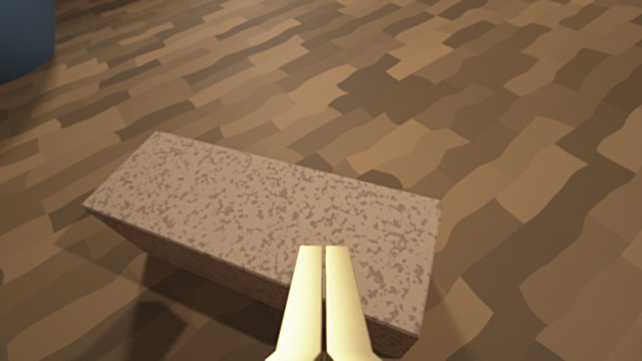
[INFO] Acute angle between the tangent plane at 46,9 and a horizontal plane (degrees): 58
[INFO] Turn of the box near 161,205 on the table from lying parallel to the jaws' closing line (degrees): 21
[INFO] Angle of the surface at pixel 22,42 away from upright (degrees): 35
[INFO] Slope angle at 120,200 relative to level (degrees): 0
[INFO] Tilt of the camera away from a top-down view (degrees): 38
